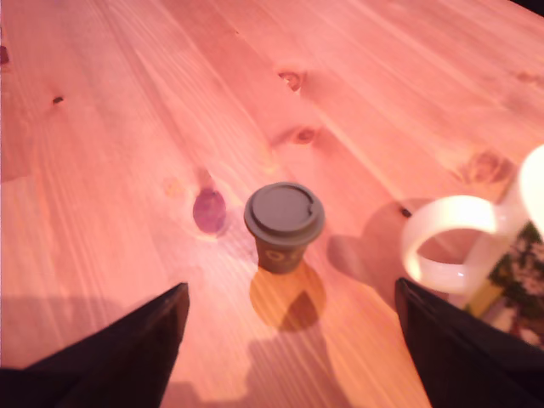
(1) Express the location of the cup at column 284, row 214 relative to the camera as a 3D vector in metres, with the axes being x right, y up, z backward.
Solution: (0.004, -0.003, -0.167)
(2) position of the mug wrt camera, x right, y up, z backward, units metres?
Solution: (0.082, -0.005, -0.133)
